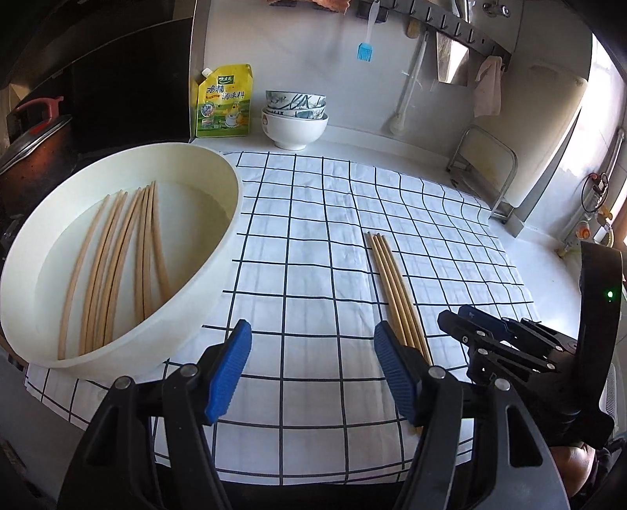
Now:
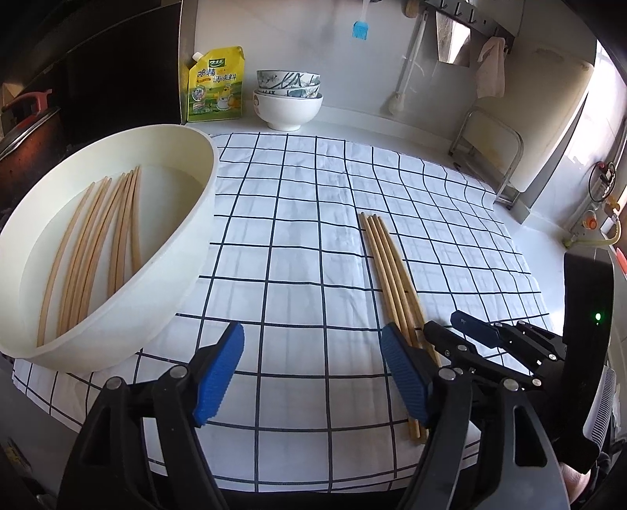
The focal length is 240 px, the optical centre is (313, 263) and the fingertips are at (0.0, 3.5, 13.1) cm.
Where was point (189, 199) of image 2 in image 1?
[208, 217]
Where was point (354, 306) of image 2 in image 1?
[362, 318]
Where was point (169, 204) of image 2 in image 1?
[189, 221]
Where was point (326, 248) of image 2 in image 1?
[336, 266]
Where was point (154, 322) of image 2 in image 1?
[184, 334]
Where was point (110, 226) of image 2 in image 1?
[131, 240]
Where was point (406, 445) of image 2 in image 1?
[413, 439]
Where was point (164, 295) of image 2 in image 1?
[197, 309]
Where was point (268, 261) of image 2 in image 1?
[285, 277]
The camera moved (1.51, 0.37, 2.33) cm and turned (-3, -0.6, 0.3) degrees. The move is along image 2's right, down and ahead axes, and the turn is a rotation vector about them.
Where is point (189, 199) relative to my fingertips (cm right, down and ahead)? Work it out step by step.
Same point in image 1: (208, 217)
Lens distortion: too large to triangulate
Depth by eye: about 21.6 cm
Right of the camera: about -12.6 cm
Down from the camera: about -6.5 cm
Offset = (right, down, depth) - fingertips = (-12.6, -6.5, 21.6) - (0.0, 3.5, 13.1) = (-12.6, -10.0, 8.5) cm
Between the fingers? no
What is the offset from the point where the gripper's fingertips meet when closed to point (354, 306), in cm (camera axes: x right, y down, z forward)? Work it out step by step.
Same point in image 1: (362, 318)
Lens distortion: too large to triangulate
Depth by eye: about 19.7 cm
Right of the camera = (x - centre x) * depth / focal length = (354 - 313) * 19.7 / 240 = 3.4 cm
Down from the camera = (y - centre y) * depth / focal length = (306 - 263) * 19.7 / 240 = 3.5 cm
Offset = (right, down, depth) - fingertips = (3.4, 3.5, 19.7) - (0.0, 3.5, 13.1) = (3.4, 0.0, 6.6) cm
Between the fingers? no
